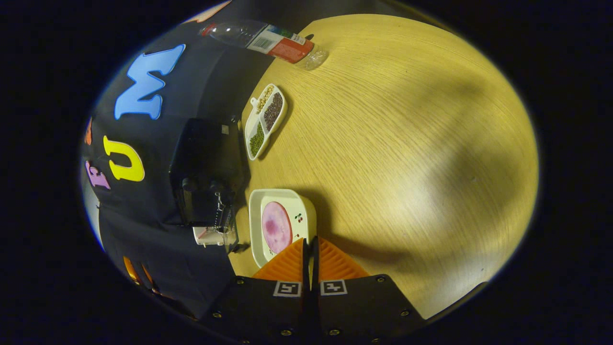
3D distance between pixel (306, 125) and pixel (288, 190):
9.6 centimetres
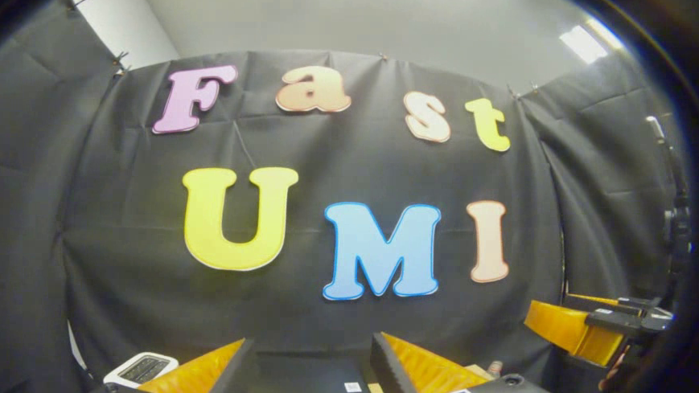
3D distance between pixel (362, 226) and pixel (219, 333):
55.4 centimetres
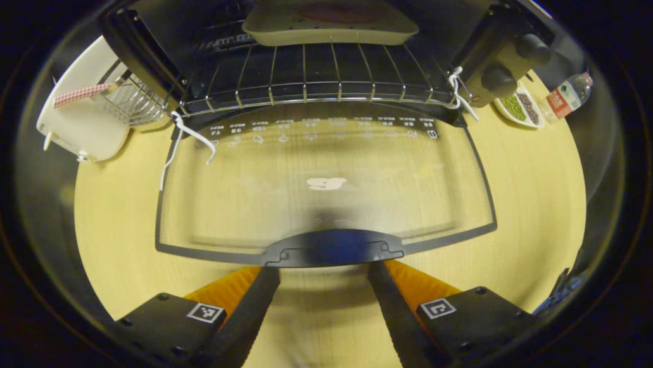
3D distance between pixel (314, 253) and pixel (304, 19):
23.0 centimetres
